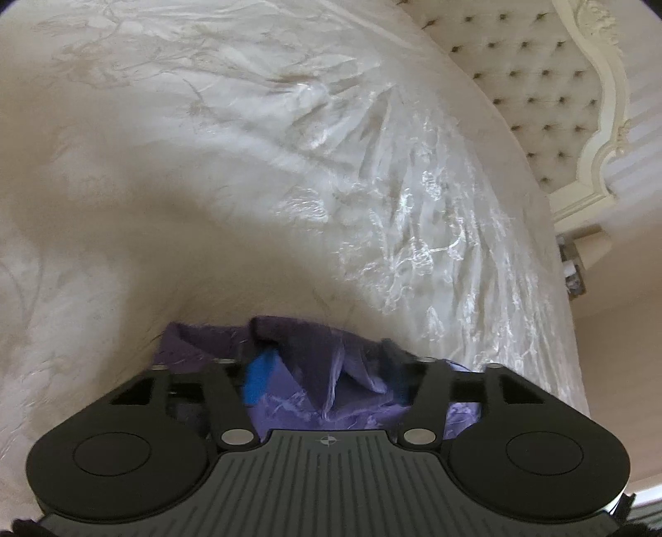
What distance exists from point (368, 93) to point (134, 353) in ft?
1.544

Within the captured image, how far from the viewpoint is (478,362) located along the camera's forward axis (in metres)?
0.397

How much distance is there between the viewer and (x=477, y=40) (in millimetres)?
943

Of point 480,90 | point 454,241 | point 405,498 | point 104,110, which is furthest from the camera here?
point 480,90

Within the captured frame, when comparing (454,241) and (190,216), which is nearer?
(190,216)

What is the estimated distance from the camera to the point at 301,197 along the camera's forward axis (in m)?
0.254

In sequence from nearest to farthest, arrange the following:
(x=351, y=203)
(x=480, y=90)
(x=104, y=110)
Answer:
(x=104, y=110) < (x=351, y=203) < (x=480, y=90)

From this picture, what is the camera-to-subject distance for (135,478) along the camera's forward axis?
0.041 meters

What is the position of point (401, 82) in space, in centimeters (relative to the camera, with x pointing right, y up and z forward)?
(15.0, 42.6, 56.9)

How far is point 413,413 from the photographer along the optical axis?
0.070 m

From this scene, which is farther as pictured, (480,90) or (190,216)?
(480,90)

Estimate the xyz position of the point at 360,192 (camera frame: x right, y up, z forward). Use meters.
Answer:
(0.028, 0.089, 0.317)

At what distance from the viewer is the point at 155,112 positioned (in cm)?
17.5

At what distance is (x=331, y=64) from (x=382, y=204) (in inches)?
9.63

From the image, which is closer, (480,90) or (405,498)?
(405,498)

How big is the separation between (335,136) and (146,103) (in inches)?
8.16

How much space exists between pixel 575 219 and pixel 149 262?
5.741 feet

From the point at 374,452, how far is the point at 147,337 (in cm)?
13.9

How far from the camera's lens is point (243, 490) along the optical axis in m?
0.045

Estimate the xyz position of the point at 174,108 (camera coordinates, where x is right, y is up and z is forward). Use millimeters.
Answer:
(-121, 128, 187)

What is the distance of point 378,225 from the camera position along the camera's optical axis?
32.0 centimetres

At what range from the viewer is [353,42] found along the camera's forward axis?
48.8 centimetres

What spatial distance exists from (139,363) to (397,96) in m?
0.590
